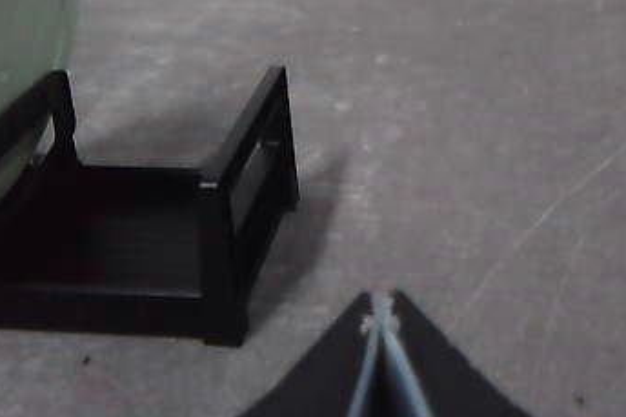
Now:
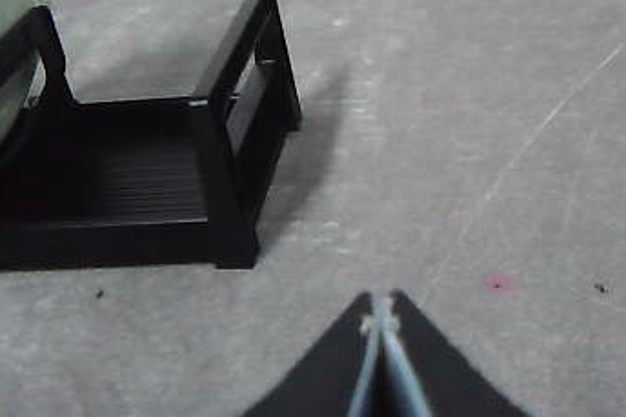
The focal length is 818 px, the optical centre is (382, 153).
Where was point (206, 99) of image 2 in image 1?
[217, 181]
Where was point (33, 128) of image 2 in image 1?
[37, 186]
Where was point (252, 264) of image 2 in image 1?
[239, 344]
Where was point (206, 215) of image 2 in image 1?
[201, 291]
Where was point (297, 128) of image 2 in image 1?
[294, 208]
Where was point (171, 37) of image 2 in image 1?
[177, 105]
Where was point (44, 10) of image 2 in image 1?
[62, 74]
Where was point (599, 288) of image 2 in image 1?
[579, 400]
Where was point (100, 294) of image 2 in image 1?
[87, 360]
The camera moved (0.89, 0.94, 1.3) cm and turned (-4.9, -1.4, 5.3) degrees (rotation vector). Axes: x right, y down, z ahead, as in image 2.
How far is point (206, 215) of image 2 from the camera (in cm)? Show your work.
Match in image 1: (201, 291)
Lens distortion: small
With the camera's turn undone = (201, 291) rotated by (4.9, 1.4, -5.3) degrees = (234, 234)
Parallax in x = 234 - 206 = 28 px
Pixels from centre = 234 - 382 = -148 px
Depth = (focal length * move right - pixels from centre * move ahead) / parallax = (818 * 0.89 - (-148) * 1.3) / 28 = (728.02 - (-192.4)) / 28 = 920.42 / 28 = 32.9 cm
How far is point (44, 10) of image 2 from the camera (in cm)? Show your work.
Match in image 1: (62, 74)
Lens distortion: small
With the camera's turn undone = (62, 74) rotated by (4.9, 1.4, -5.3) degrees = (72, 33)
Parallax in x = 72 - 44 = 28 px
Pixels from centre = 72 - 382 = -310 px
Depth = (focal length * move right - pixels from centre * move ahead) / parallax = (818 * 0.89 - (-310) * 1.3) / 28 = (728.02 - (-403)) / 28 = 1131.02 / 28 = 40.4 cm
